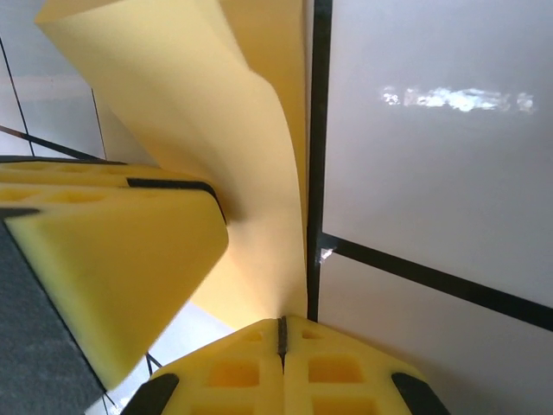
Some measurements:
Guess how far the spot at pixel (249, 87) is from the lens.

2.8 inches

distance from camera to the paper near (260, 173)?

3.1 inches

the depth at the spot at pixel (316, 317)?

3.4 inches

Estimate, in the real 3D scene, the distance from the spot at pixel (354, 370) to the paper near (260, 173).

1.8 inches

